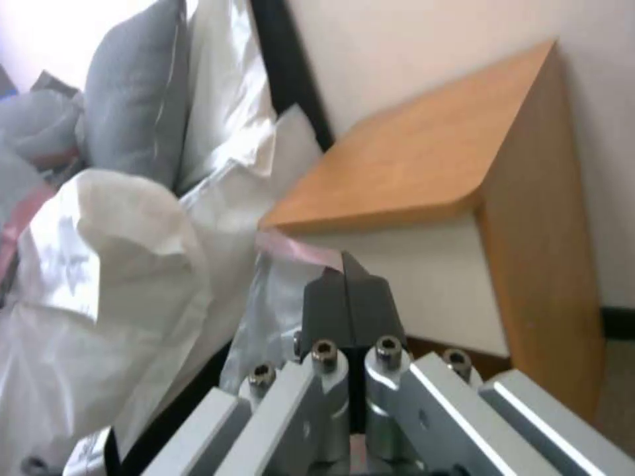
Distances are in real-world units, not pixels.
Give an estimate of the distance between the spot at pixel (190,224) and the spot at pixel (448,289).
Just about 38.0 centimeters.
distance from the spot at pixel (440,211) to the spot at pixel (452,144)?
That's roughly 11.7 centimeters.
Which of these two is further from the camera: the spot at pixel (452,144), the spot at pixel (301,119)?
The spot at pixel (301,119) is farther.
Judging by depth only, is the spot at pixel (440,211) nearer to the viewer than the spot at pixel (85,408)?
yes
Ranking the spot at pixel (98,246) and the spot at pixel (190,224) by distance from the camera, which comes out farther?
The spot at pixel (190,224) is more distant.
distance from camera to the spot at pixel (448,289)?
Close to 36.4 centimeters.
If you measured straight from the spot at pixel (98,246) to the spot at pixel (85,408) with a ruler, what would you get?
Looks like 18.1 centimeters.
